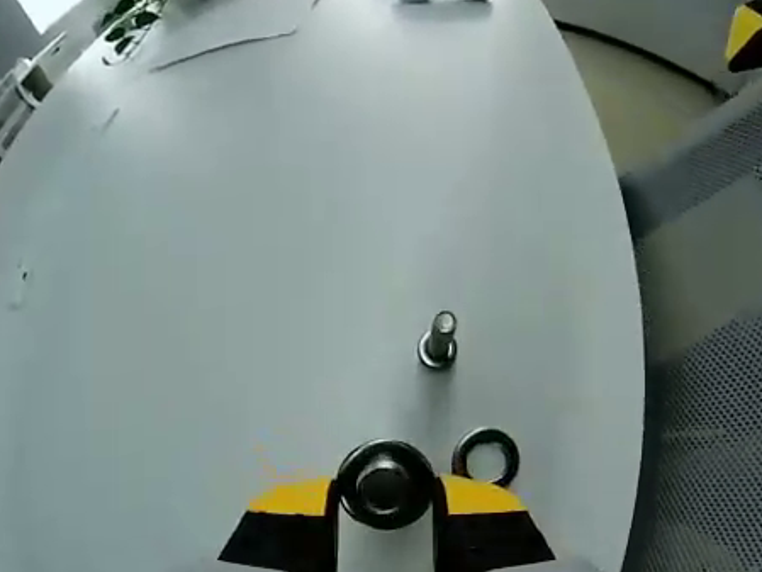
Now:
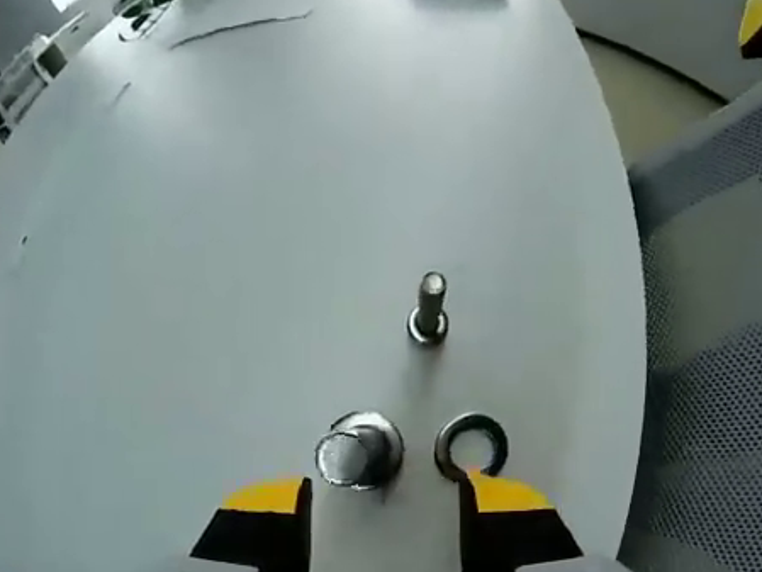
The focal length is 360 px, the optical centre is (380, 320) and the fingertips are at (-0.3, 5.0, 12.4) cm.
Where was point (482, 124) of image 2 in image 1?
[474, 140]
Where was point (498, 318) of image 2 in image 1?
[501, 336]
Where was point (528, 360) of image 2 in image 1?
[532, 375]
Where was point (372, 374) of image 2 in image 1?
[384, 395]
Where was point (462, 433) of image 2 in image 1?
[476, 447]
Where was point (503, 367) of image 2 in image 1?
[509, 383]
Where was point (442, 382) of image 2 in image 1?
[454, 401]
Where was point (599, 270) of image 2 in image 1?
[596, 281]
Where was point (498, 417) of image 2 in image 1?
[508, 431]
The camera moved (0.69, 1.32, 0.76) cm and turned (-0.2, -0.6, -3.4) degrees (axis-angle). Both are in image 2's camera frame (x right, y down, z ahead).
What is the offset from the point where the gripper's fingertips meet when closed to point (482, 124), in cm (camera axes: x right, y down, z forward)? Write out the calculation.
In image 1: (474, 140)
Lens distortion: too large to triangulate
Estimated depth ≈ 22.8 cm
Right of the camera ≈ 7.5 cm
Down from the camera ≈ -14.3 cm
From the fingertips = (right, down, depth) − fingertips = (7.5, -14.3, 22.8) − (-0.3, 5.0, 12.4) = (7.8, -19.3, 10.4) cm
Is that point where the fingertips would close? no
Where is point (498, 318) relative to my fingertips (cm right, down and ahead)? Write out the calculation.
In image 1: (501, 336)
Lens distortion: too large to triangulate
Estimated depth ≈ 18.5 cm
Right of the camera ≈ 6.3 cm
Down from the camera ≈ -0.1 cm
From the fingertips = (right, down, depth) − fingertips = (6.3, -0.1, 18.5) − (-0.3, 5.0, 12.4) = (6.6, -5.1, 6.1) cm
Is that point where the fingertips would close? no
